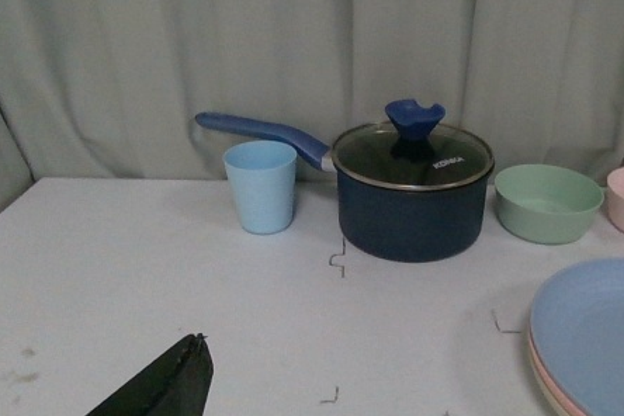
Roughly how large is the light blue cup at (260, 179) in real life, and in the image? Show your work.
Real span ≈ 10.2 cm
Opposite edges: (260, 141), (260, 234)
Apparent span = 234 - 141 = 93 px
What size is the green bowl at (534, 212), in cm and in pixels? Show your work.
Real span ≈ 11.1 cm
Opposite edges: (496, 204), (600, 204)
Apparent span = 600 - 496 = 104 px
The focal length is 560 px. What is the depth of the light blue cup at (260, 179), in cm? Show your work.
Distance from the camera = focal length × real span / apparent span = 560 × 10.2 / 93 = 61.4 cm
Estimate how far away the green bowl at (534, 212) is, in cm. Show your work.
Distance from the camera = focal length × real span / apparent span = 560 × 11.1 / 104 = 59.8 cm
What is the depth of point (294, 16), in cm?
57.9
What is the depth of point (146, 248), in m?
0.588
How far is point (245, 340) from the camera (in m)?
0.472
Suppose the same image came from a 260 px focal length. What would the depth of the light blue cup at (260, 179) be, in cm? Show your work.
Distance from the camera = focal length × real span / apparent span = 260 × 10.2 / 93 = 28.5 cm
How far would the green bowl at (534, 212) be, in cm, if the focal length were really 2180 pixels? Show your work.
Distance from the camera = focal length × real span / apparent span = 2180 × 11.1 / 104 = 232.7 cm
